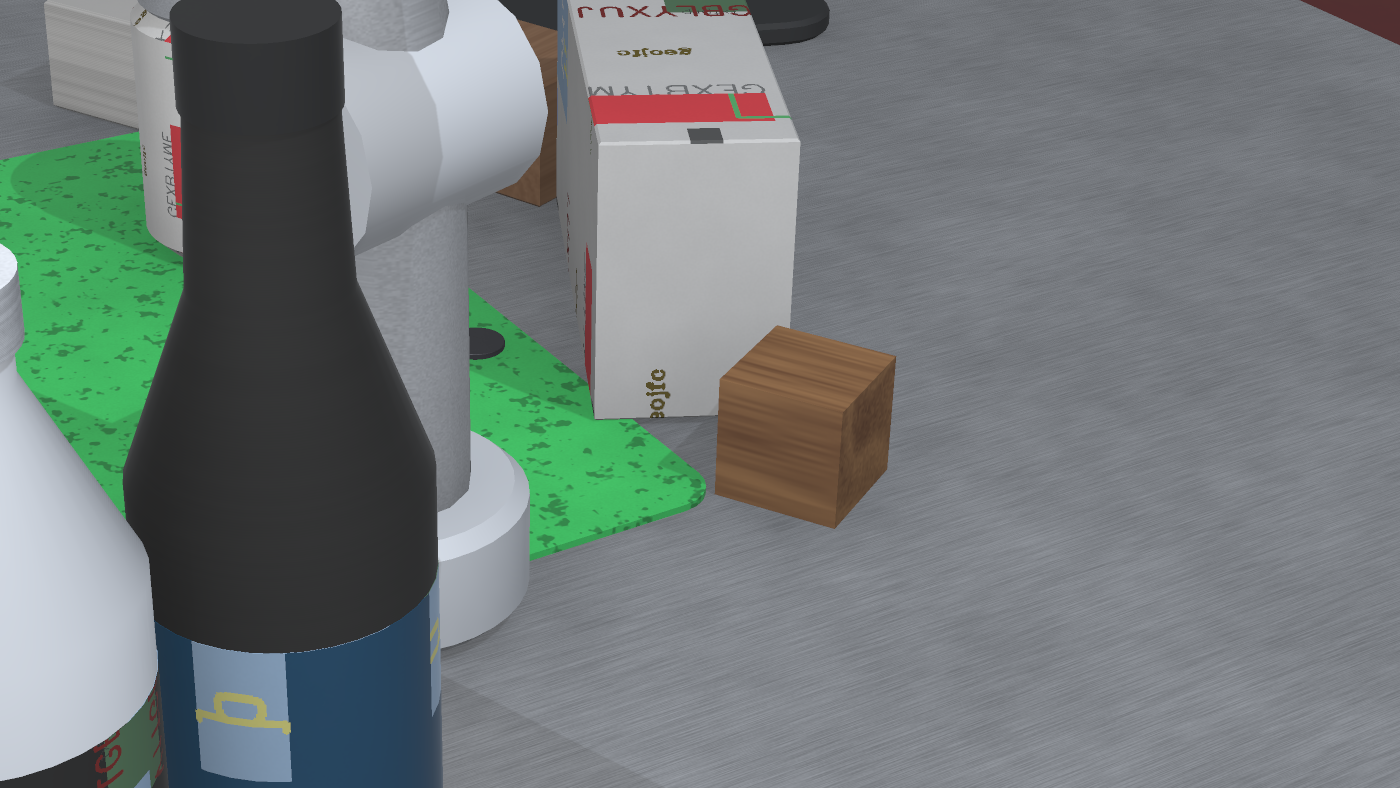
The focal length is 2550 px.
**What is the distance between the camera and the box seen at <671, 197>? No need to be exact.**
0.75 m.

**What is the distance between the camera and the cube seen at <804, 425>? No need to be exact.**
0.73 m.

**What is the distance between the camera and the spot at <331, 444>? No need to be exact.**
0.47 m.

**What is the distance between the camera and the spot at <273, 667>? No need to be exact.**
0.48 m.

